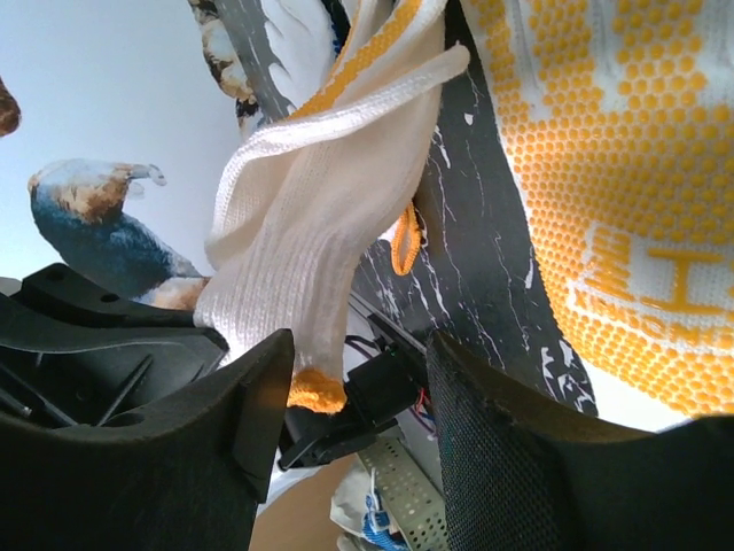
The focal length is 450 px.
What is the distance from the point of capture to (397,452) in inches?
33.18

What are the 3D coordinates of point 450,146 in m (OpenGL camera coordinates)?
(0.038, 0.062, -0.207)

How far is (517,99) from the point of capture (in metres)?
0.141

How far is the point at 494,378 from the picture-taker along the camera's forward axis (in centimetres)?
9.9

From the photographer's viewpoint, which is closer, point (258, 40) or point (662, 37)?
point (662, 37)

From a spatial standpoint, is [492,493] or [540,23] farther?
[540,23]

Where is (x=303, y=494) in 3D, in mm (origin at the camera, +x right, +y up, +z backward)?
(-121, -402, -843)

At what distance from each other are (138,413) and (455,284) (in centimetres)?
22.3

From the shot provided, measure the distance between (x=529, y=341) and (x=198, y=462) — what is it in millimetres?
196

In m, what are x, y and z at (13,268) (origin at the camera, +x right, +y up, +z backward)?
(-0.473, 0.017, -0.593)

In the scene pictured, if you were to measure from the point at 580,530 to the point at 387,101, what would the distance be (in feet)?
0.401

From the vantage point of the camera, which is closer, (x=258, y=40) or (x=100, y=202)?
(x=258, y=40)

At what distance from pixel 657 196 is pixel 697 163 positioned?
1.3cm

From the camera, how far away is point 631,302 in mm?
130

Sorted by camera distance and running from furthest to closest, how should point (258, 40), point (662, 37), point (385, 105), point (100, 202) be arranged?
point (100, 202), point (258, 40), point (385, 105), point (662, 37)

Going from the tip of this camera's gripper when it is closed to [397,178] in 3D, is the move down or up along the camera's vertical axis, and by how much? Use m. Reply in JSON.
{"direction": "up", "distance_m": 0.054}

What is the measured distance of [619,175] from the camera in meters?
0.120

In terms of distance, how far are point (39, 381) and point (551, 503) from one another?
220 millimetres

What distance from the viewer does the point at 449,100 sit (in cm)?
19.1

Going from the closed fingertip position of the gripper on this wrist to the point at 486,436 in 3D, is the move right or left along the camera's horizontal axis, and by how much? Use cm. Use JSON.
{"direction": "right", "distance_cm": 2.3}

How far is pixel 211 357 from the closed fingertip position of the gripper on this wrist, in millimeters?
68

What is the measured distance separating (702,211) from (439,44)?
9.8cm

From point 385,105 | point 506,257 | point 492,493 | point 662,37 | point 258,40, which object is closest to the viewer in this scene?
point 492,493

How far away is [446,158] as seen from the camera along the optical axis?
0.216 metres

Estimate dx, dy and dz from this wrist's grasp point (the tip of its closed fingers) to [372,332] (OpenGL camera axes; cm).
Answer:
(0.8, -4.4, -40.7)

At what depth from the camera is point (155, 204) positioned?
2.093ft

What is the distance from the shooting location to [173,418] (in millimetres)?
74
